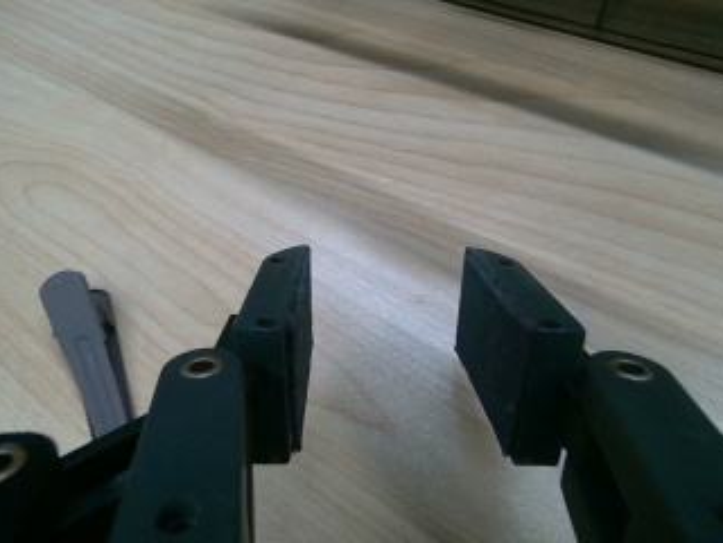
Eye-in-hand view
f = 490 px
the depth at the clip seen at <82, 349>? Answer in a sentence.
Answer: It's 12.2 cm away.
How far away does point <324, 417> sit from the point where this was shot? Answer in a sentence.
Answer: Point <324, 417> sits about 11.3 cm away.
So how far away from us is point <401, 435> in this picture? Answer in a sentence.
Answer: Point <401, 435> sits about 10.9 cm away.
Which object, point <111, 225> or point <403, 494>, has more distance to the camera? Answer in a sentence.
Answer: I'd go with point <111, 225>.
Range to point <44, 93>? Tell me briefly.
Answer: 20.4 cm.
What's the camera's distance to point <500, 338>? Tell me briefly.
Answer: 8.1 cm.
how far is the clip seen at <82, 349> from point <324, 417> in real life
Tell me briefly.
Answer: Roughly 6.4 cm in a straight line.
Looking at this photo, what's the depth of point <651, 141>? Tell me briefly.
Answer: About 15.2 cm.
